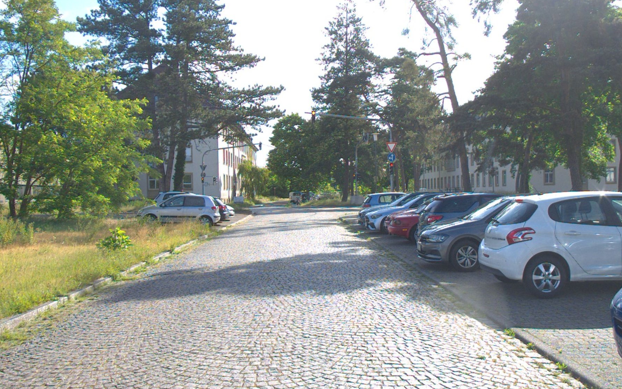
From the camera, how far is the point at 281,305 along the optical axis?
304 inches

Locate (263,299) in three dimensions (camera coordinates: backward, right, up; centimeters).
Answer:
(-818, -69, -145)

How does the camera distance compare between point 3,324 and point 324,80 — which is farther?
point 324,80

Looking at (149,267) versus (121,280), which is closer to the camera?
(121,280)

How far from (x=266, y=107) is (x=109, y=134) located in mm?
22320

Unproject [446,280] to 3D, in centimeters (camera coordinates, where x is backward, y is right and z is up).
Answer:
(-1015, 245, -148)

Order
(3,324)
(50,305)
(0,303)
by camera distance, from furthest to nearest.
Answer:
(50,305), (0,303), (3,324)

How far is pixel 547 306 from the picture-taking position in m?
7.79

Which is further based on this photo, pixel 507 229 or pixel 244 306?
pixel 507 229

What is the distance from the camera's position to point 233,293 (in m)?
8.77

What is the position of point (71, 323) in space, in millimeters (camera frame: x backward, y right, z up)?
(-7149, -3031, -1554)

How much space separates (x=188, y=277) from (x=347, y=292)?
3.39 m

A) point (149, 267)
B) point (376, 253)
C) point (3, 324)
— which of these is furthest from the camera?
point (376, 253)

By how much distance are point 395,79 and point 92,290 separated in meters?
58.8

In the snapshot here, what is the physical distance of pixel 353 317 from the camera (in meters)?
7.06

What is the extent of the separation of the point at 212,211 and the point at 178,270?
14011mm

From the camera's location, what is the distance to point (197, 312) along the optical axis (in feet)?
24.5

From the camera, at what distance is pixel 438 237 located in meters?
11.6

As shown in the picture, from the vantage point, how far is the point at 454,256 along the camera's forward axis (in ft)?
36.5

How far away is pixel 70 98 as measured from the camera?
2521cm

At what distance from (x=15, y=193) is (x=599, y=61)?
26.2 metres

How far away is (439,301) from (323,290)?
1.79m

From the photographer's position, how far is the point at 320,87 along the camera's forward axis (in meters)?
70.8
